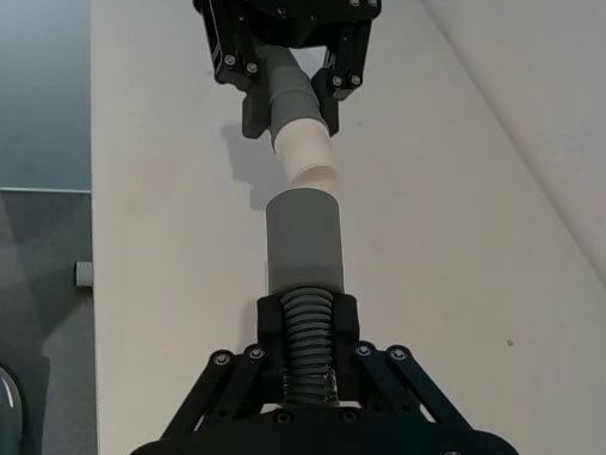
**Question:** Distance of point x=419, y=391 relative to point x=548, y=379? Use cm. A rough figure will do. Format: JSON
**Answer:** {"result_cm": 26}

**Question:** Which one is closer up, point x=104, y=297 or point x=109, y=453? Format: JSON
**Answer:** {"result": "point x=109, y=453"}

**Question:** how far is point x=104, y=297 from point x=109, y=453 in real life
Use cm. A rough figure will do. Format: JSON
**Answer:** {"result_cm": 9}

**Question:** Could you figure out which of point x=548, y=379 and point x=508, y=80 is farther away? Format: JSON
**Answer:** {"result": "point x=508, y=80"}

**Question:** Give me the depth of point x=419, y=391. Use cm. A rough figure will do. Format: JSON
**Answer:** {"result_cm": 14}

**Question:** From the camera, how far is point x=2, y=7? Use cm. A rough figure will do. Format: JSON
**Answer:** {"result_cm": 72}

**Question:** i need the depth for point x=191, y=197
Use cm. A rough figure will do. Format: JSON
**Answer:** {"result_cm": 36}

